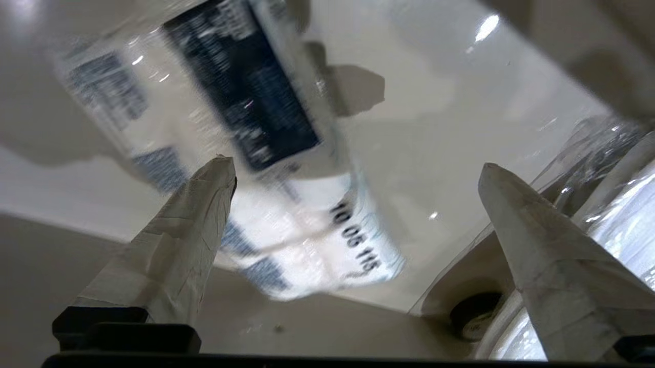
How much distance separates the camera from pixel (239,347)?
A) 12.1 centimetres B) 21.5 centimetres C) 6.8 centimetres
B
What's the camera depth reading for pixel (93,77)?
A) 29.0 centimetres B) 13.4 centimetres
B
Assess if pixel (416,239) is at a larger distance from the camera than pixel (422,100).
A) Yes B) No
A
